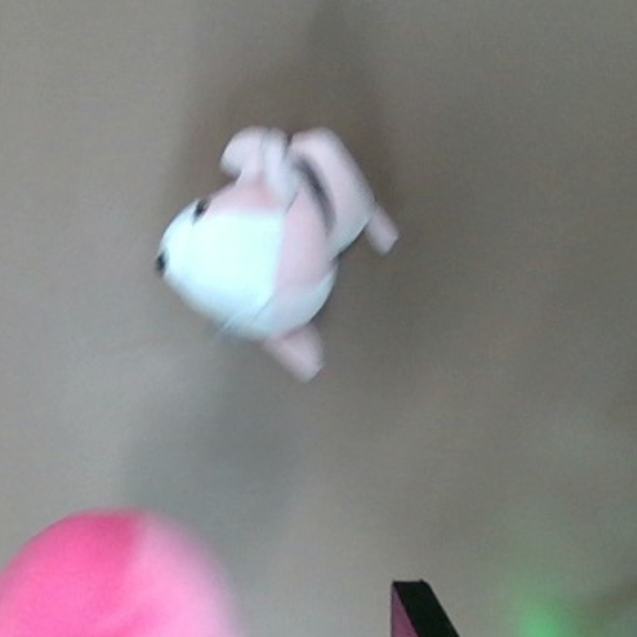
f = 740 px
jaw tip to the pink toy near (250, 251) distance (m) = 0.308
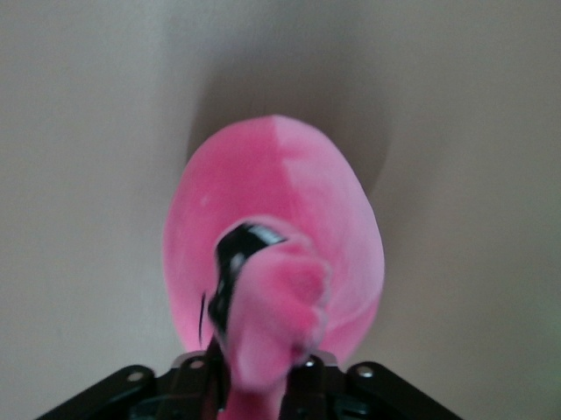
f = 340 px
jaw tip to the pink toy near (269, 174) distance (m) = 0.085
